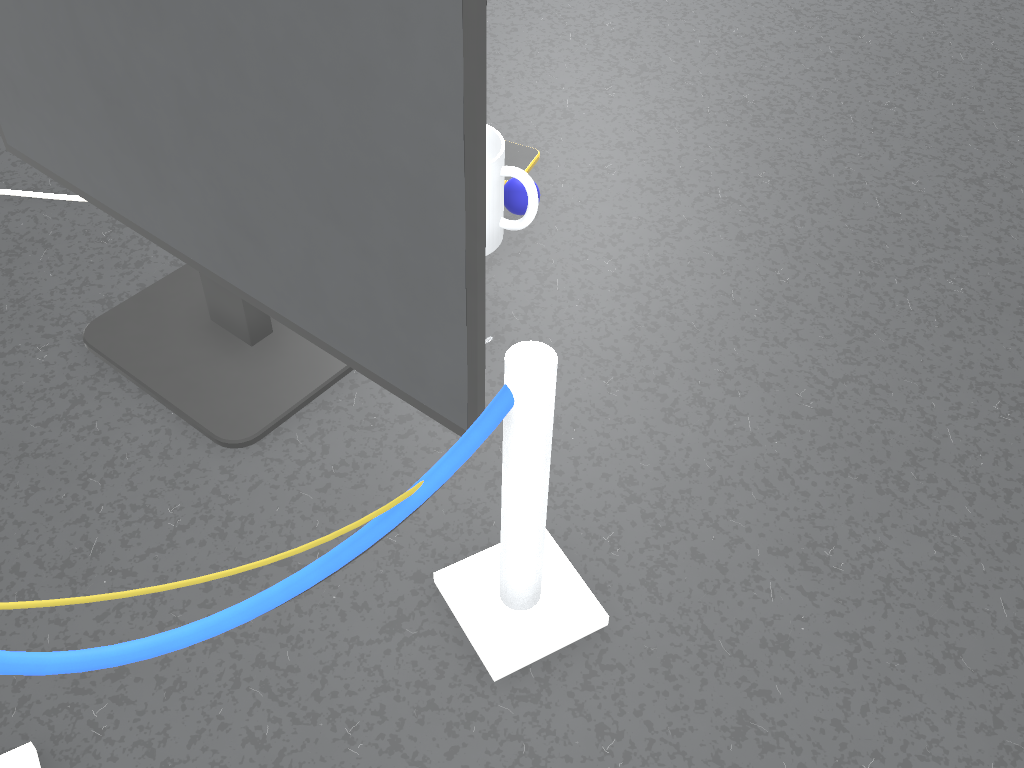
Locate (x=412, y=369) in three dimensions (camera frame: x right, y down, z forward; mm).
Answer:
(-71, -10, 745)

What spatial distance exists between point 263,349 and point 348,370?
7.9cm

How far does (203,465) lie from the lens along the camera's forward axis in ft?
2.740

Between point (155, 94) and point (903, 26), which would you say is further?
point (903, 26)

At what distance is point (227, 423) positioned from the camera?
2.802 ft

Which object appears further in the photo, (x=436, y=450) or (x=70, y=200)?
(x=70, y=200)

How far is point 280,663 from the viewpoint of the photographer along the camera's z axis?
713 mm

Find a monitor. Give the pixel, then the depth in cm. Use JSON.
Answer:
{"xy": [272, 192], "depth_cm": 73.3}

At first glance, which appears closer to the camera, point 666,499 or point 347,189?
point 347,189

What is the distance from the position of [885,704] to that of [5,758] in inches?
22.36

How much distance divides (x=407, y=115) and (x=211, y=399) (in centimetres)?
37.7

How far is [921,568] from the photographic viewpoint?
78.0cm

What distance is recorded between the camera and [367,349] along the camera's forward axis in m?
0.770

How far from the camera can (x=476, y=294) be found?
0.647 m

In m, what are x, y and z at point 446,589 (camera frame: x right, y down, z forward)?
(-0.047, 0.146, 0.741)

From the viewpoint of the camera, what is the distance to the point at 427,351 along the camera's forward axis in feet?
2.359

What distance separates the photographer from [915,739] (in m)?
0.684

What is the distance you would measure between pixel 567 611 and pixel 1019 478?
39.7 cm
